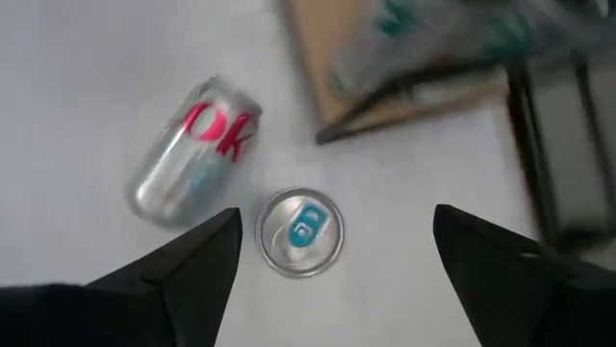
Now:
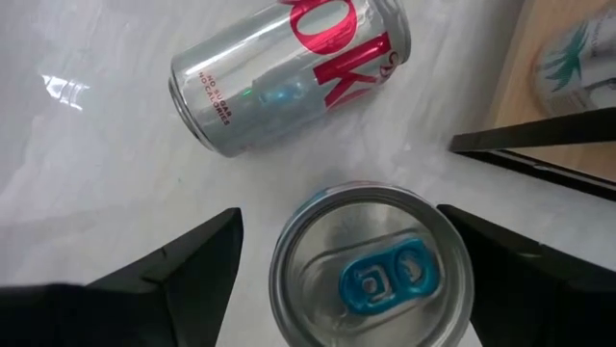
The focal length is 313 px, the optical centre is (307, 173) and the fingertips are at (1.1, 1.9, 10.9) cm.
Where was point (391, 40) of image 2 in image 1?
[247, 112]
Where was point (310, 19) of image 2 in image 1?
[196, 126]
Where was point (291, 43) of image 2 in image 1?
[193, 144]
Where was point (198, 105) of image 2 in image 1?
[158, 206]
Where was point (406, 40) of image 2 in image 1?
[256, 107]
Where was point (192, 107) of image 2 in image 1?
[152, 210]
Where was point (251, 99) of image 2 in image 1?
[188, 185]
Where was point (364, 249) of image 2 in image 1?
[291, 218]
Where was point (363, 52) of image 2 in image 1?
[237, 126]
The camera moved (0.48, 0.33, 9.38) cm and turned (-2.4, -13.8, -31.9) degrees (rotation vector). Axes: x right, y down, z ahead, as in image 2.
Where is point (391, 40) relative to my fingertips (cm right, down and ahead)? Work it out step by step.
In image 1: (247, 112)
Lens distortion: small
With the camera's turn undone = (247, 112) rotated by (2.4, 13.8, 31.9) degrees = (364, 97)
Shift in y = 97 − 40 = 57 px
Pixels from centre = 97 − 173 = -76 px
Depth = (focal length × move down − pixels from centre × move ahead) / shift = (313 × 0.33 − (-76) × 9.38) / 57 = (103.29 − (-712.88)) / 57 = 816.17 / 57 = 14.3 cm
Right of the camera = (x − centre x) × depth / focal length = (391 − 307) × 14.3 / 313 = 3.8 cm
Down from the camera = (y − centre y) × depth / focal length = (40 − 173) × 14.3 / 313 = -6.1 cm
From the fingertips = (right, down, depth) − fingertips = (3.8, -6.1, 14.3) − (1.1, 1.9, 10.9) = (2.7, -8.0, 3.4) cm
Between the fingers? no
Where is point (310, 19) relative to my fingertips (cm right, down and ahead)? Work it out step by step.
In image 1: (196, 126)
Lens distortion: small
With the camera's turn undone = (196, 126) rotated by (2.4, 13.8, 31.9) degrees = (314, 85)
Shift in y = 85 − 19 = 66 px
Pixels from centre = 85 − 173 = -88 px
Depth = (focal length × move down − pixels from centre × move ahead) / shift = (313 × 0.33 − (-88) × 9.38) / 66 = (103.29 − (-825.44)) / 66 = 928.73 / 66 = 14.1 cm
Right of the camera = (x − centre x) × depth / focal length = (310 − 307) × 14.1 / 313 = 0.1 cm
Down from the camera = (y − centre y) × depth / focal length = (19 − 173) × 14.1 / 313 = -6.9 cm
From the fingertips = (right, down, depth) − fingertips = (0.1, -6.9, 14.1) − (1.1, 1.9, 10.9) = (-1.0, -8.8, 3.2) cm
Between the fingers? no
